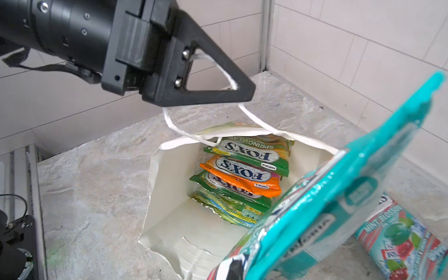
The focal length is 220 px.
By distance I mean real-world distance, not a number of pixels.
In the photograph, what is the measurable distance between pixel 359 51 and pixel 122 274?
636 mm

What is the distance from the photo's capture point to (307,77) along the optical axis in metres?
0.64

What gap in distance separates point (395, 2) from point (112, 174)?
2.229 feet

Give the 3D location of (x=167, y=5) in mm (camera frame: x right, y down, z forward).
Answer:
(-33, -76, 140)

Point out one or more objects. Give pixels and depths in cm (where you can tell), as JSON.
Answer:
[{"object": "orange packet", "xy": [243, 178], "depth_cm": 33.8}, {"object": "green-yellow packet", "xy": [250, 151], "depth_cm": 33.6}, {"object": "teal packet", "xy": [333, 207]}]

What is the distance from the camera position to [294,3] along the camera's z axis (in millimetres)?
585

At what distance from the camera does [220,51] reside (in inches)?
6.89

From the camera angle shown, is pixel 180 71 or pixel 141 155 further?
pixel 141 155

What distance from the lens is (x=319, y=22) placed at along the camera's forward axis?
1.775 ft

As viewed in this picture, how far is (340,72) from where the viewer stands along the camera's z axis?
543 mm

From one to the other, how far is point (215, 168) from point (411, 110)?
295 mm

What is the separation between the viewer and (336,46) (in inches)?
20.66

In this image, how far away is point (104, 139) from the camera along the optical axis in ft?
2.04

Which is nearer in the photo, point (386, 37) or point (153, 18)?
point (153, 18)

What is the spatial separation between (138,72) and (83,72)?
4.6 centimetres

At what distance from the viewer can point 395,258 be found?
332 millimetres

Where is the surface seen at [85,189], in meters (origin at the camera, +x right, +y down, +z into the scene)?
(-0.301, 0.103, 0.516)

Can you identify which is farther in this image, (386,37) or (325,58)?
(325,58)
